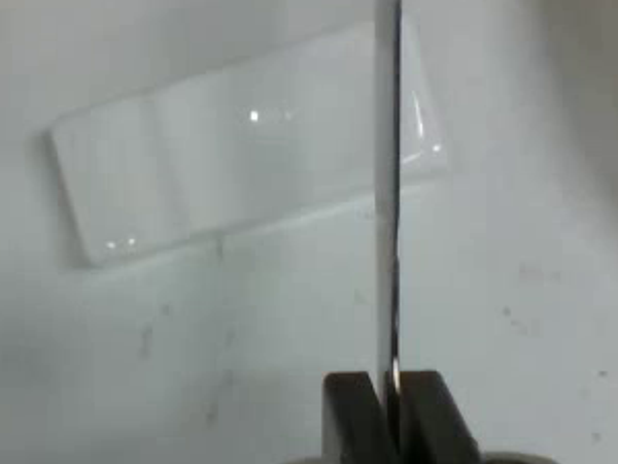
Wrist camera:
[INFO] breadth of the small white rest block: 0.032 metres
[INFO] the small white rest block longest dimension: 0.064 metres
